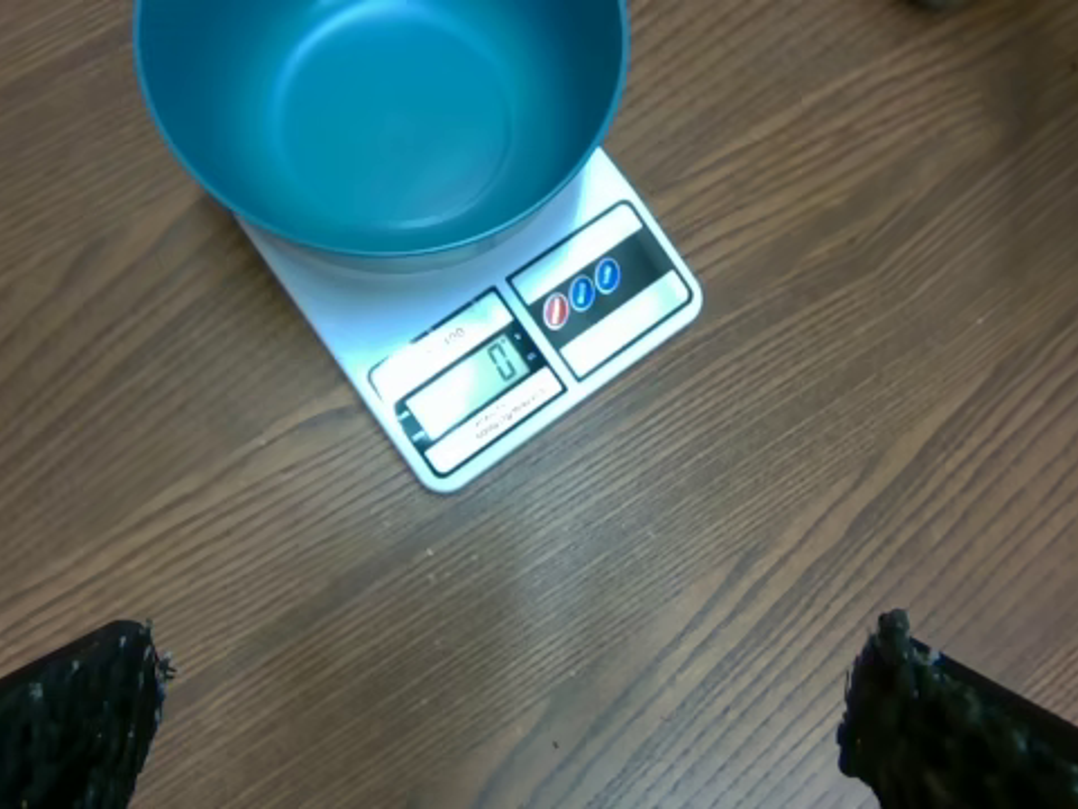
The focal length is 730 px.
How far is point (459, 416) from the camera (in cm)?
31.1
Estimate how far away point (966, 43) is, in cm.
38.1
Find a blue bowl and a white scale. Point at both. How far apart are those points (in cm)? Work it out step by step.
Blue bowl: pixel (382, 124), depth: about 30.8 cm
White scale: pixel (481, 340), depth: about 31.4 cm
Gap in the image plane: about 10.0 cm
Depth gap = 31.4 - 30.8 = 0.6 cm
Distance = sqrt(gap in the image plane^2 + depth gap^2) = sqrt(10.0^2 + 0.6^2) = 10.0 cm
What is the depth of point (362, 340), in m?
0.308
